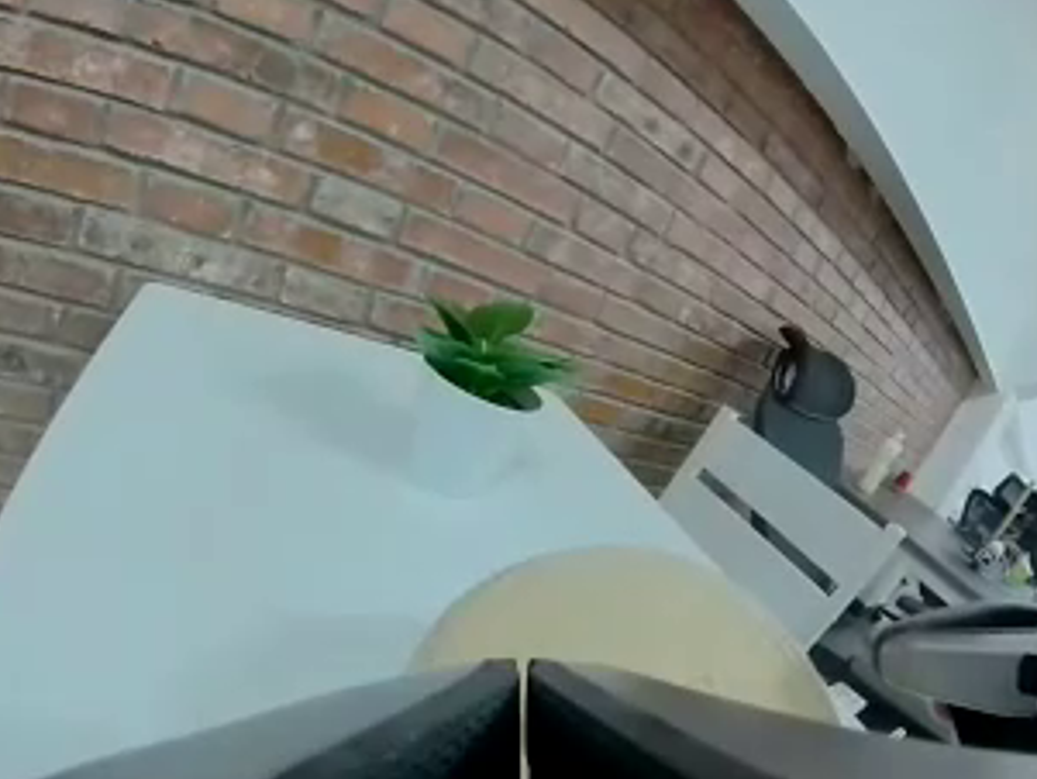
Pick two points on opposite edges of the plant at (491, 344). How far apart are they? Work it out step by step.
Actual size ≈ 11.3 cm
Opposite edges: (435, 313), (558, 381)
Size in the image = sqrt((558 - 435)^2 + (381 - 313)^2) = 141 px
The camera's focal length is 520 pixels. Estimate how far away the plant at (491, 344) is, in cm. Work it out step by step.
Distance from the camera = focal length * actual size / size in the image = 520 * 11.3 / 141 = 41.7 cm
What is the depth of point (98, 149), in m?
0.44
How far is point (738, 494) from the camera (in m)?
0.83
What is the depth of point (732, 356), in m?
1.09
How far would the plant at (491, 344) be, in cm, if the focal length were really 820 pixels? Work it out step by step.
Distance from the camera = focal length * actual size / size in the image = 820 * 11.3 / 141 = 65.7 cm
